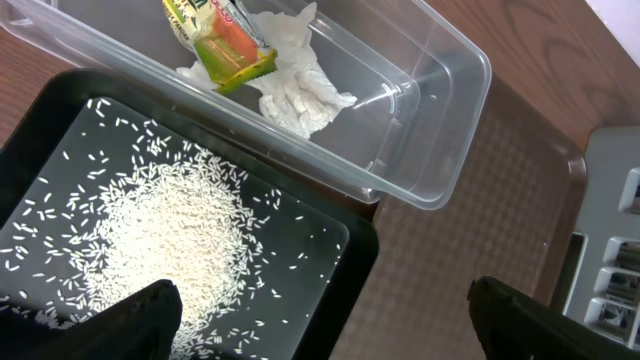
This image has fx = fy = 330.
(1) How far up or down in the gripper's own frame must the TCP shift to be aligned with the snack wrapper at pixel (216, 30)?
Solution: 6.7 centimeters up
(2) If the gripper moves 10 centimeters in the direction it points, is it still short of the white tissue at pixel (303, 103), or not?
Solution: Yep
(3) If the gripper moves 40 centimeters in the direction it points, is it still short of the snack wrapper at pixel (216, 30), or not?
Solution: Nope
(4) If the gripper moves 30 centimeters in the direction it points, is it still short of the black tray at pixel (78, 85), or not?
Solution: Nope
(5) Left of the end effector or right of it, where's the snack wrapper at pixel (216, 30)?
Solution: Left
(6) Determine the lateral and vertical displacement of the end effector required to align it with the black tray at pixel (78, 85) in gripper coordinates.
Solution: 17.6 centimeters to the left, 3.2 centimeters up
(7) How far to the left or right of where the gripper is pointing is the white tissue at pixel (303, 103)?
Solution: 1.5 centimeters to the left
